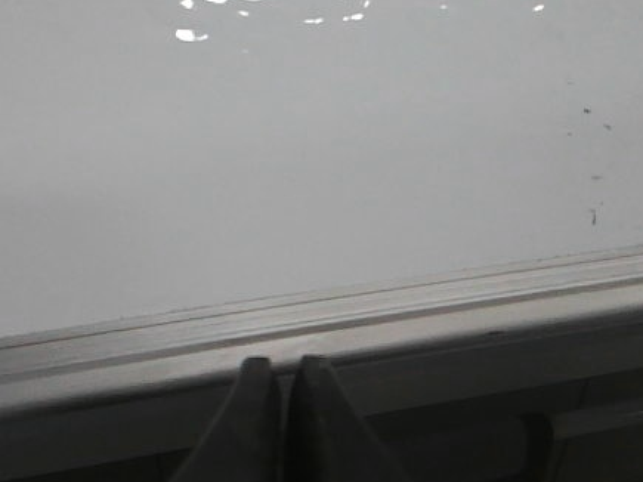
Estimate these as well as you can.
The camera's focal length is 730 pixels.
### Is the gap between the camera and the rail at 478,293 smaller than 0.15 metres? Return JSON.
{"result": false}

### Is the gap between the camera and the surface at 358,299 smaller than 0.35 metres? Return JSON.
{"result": true}

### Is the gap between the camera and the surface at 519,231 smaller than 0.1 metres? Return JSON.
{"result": false}

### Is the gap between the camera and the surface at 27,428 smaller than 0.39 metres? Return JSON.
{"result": true}

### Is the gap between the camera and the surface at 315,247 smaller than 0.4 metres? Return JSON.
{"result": true}

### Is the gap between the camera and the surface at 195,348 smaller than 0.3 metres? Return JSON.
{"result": true}

